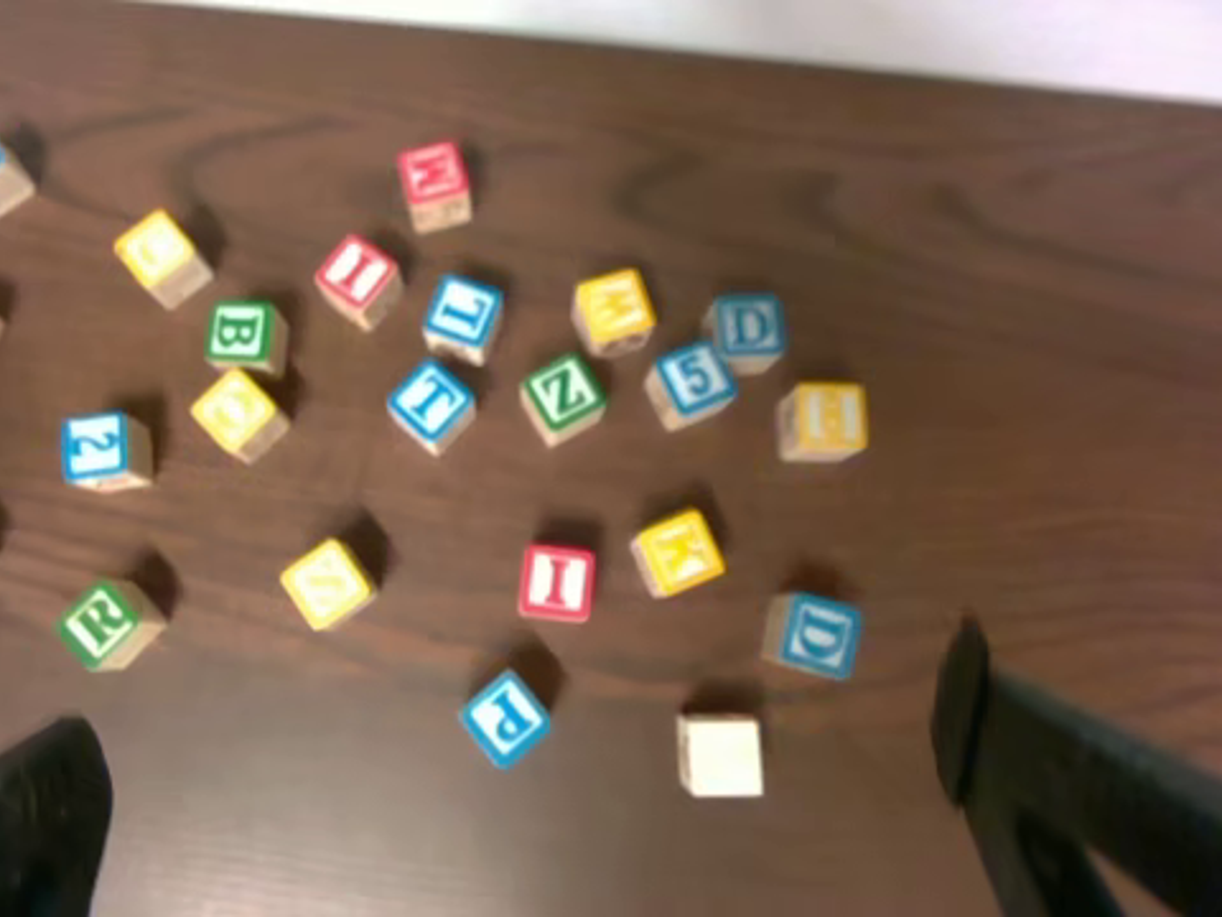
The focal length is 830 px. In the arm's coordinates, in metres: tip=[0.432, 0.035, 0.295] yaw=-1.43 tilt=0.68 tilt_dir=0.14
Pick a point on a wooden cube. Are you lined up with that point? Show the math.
Wooden cube: at (240, 419)
Where the gripper would land, going straight down: (503, 691)
Gap right in the image ≈ -0.122 m
Gap up in the image ≈ 0.121 m
Image right, in the arm's axes = (cos(yaw), sin(yaw)) = (cos(-1.43), sin(-1.43)) = (0.140, -0.990)
Image up, in the arm's axes = (-sin(yaw), cos(yaw)) = (0.990, 0.140)
Move = gap right × image right + gap up × image up = -0.122 × (0.140, -0.990) + 0.121 × (0.990, 0.140) = (0.103, 0.138) m
Goal = tip + move = (0.432, 0.035) + (0.103, 0.138) = (0.535, 0.173) m
Length of the move = √(0.103² + 0.138²) = 0.172 m
Lined up (within 0.02 m)? 0.172 ≥ 0.02, so no
